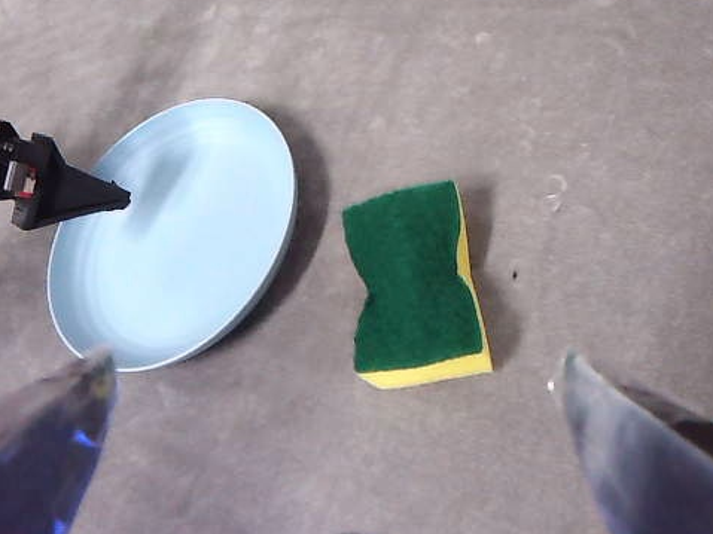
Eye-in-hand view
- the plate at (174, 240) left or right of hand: Left.
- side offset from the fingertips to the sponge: 1.6 inches to the right.
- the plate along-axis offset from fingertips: 12.8 inches.
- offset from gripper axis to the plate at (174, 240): 4.6 inches to the left and 4.0 inches down.
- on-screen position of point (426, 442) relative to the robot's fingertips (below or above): Below.
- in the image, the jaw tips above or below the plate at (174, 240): Below.
